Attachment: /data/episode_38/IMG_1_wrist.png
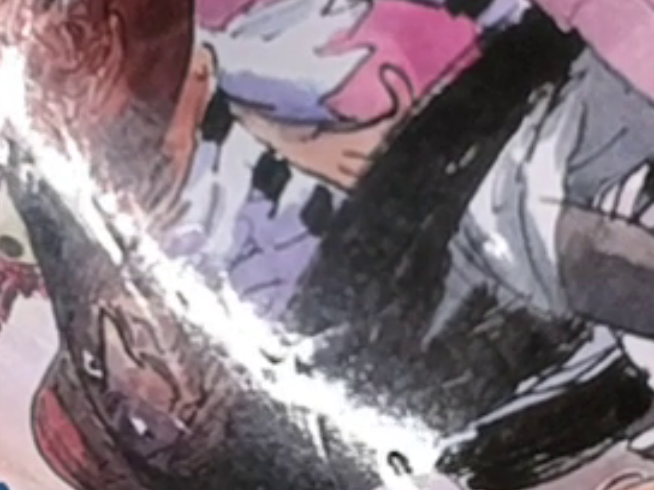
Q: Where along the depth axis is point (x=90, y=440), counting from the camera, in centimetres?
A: 10.6 centimeters.
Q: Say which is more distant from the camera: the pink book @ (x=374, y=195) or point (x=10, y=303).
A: Point (x=10, y=303).
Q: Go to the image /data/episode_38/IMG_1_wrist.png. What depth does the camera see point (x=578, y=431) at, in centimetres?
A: 7.9 centimeters.
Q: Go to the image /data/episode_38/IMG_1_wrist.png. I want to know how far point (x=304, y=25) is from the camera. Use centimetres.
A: 8.1 centimeters.
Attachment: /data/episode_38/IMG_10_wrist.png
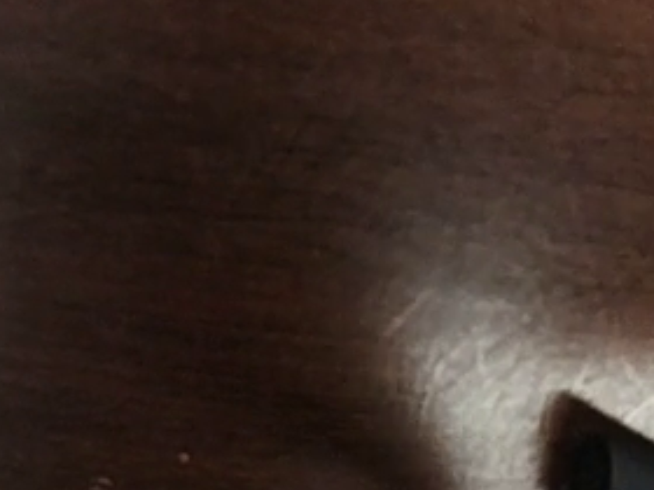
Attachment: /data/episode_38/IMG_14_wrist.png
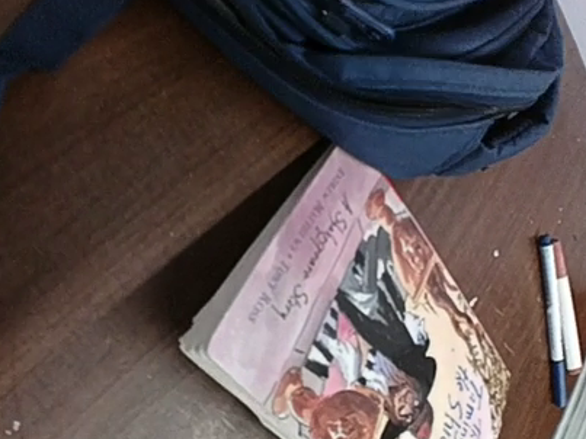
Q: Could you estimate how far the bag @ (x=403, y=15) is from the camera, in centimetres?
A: 18.2 centimeters.
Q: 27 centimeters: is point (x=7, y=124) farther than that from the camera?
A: No.
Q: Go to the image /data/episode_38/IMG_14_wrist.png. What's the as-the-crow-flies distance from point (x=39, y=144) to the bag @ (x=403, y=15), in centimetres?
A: 14.3 centimeters.
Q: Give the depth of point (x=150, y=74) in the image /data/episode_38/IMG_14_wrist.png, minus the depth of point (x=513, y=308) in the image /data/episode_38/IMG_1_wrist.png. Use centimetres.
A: 9.5 centimeters.
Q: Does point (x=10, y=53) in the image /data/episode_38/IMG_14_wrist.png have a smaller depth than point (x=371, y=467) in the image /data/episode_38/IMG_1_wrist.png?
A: No.
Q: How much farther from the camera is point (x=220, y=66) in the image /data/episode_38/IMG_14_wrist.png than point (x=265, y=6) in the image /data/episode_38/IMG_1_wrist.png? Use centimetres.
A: 11.0 centimeters.
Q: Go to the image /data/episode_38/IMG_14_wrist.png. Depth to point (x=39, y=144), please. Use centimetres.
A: 14.7 centimeters.
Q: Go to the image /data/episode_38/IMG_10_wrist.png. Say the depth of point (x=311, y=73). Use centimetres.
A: 8.5 centimeters.
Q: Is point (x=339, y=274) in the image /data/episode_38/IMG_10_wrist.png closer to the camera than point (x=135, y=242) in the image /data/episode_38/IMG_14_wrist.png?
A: Yes.
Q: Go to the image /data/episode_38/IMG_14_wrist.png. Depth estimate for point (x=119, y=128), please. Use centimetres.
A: 16.5 centimeters.
